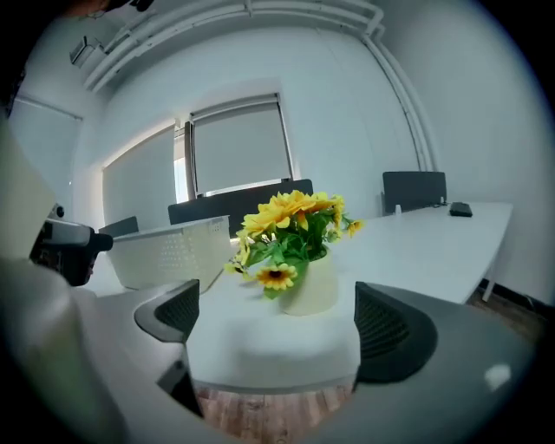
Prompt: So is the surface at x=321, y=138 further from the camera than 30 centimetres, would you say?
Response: yes

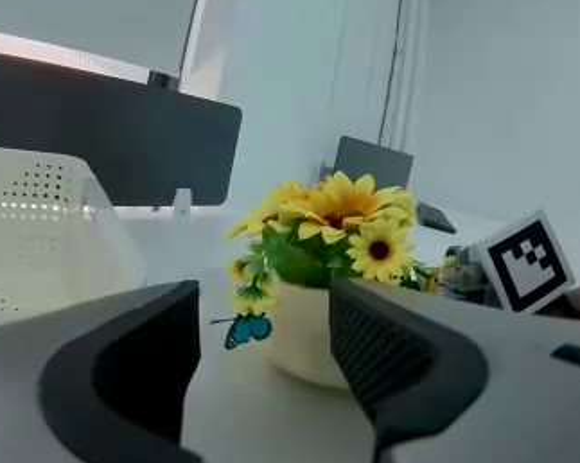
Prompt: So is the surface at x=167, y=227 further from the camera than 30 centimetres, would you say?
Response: yes

